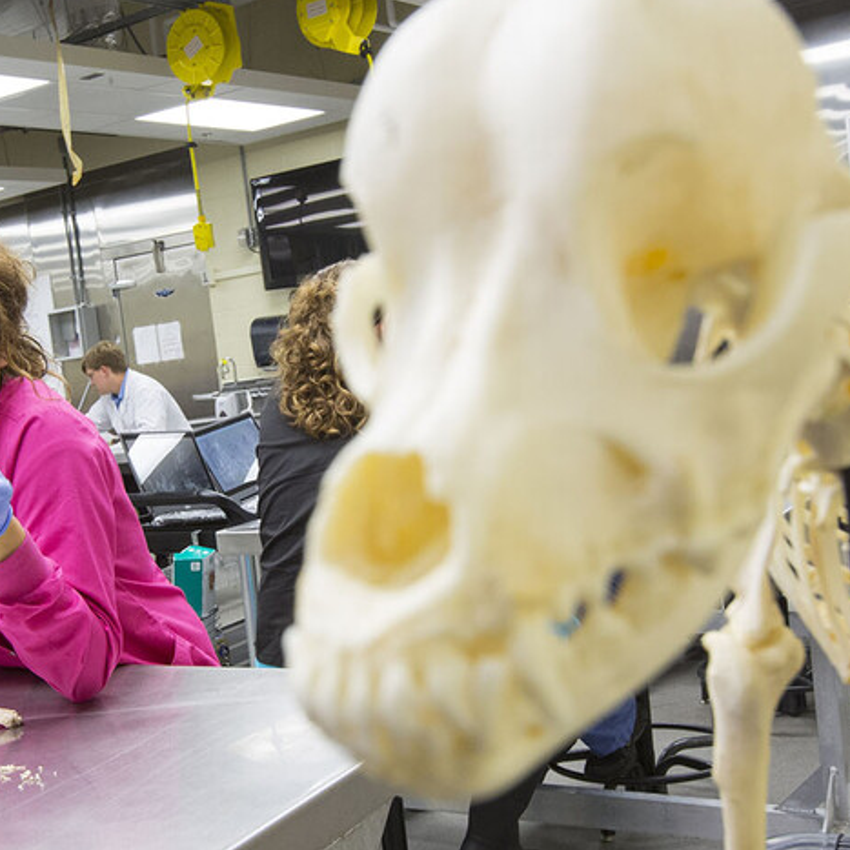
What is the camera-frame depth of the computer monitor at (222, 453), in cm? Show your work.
Edges: (230, 417), (230, 492)
Real span across the line of sight ≈ 25.7 cm
Span in pixels = 492 − 417 = 75 px
Focal length ≈ 1290 px
Distance = focal length × real span ÷ span in pixels = 1290 × 25.7 ÷ 75 = 442.0 cm
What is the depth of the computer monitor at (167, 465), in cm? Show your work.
Edges: (129, 468), (207, 468)
Real span across the line of sight ≈ 25.6 cm
Span in pixels = 207 − 129 = 78 px
Distance = focal length × real span ÷ span in pixels = 1290 × 25.6 ÷ 78 = 423.4 cm
